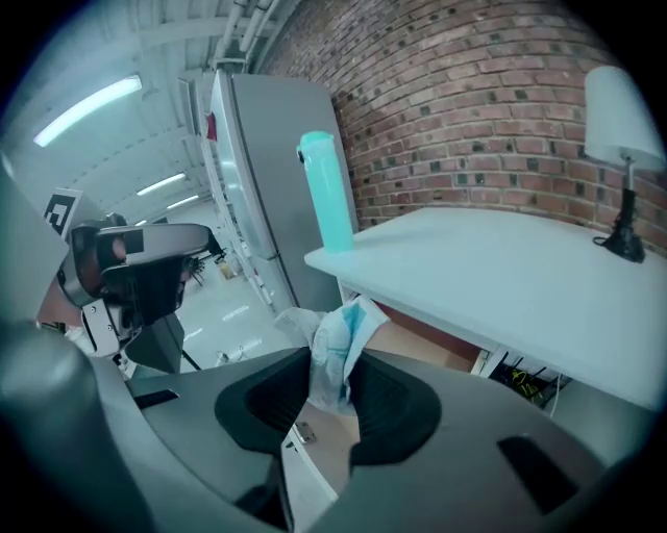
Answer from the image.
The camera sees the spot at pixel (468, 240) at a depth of 22.8 centimeters.
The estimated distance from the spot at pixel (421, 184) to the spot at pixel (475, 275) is 59.0 centimeters.
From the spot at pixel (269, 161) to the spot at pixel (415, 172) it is 59.0 centimeters.
